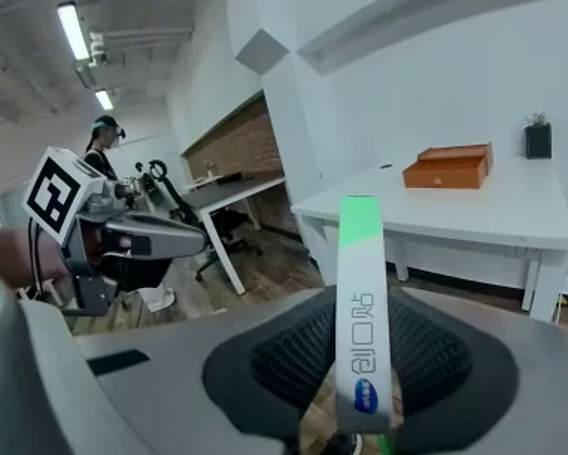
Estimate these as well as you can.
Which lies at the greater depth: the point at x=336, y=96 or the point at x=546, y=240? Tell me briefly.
That would be the point at x=336, y=96.
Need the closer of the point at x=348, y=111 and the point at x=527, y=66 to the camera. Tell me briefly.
The closer one is the point at x=527, y=66.
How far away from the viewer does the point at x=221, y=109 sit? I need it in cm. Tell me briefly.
The camera is 156 cm from the point at x=221, y=109.
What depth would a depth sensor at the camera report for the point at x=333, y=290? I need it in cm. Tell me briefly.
The depth is 11 cm.
